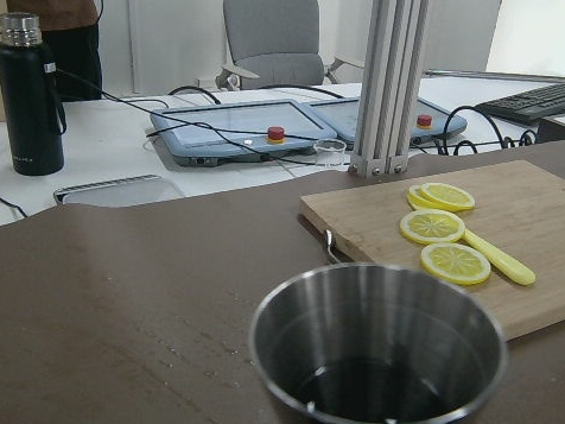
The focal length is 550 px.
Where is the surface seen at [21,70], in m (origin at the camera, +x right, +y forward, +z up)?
(-0.355, 0.771, 0.193)

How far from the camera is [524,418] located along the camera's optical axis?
34.3 centimetres

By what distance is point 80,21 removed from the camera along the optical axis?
1336mm

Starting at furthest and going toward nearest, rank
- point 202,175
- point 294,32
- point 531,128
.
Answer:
point 294,32
point 531,128
point 202,175

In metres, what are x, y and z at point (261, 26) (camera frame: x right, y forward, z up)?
(-0.079, 2.110, 0.712)

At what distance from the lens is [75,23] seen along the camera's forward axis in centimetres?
132.7

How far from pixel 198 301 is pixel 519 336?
0.805 ft

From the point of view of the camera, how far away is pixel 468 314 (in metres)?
0.233

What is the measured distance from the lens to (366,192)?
1.882 feet

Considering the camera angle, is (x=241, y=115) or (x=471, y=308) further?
(x=241, y=115)

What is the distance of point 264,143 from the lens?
36.46 inches

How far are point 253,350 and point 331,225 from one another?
306mm

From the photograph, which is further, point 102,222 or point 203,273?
point 102,222

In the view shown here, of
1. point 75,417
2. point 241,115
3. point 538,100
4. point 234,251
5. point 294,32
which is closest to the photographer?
point 75,417

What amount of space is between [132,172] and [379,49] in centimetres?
46.1

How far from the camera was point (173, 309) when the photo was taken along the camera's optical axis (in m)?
0.421

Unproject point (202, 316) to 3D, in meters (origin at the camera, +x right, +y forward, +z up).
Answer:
(-0.059, 0.416, -0.077)

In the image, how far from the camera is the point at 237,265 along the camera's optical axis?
476 millimetres

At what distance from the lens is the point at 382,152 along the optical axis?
24.85 inches

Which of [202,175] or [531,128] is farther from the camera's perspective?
[531,128]

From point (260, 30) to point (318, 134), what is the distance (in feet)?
4.200

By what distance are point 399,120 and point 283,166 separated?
329 mm

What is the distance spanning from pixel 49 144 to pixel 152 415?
1.992 feet
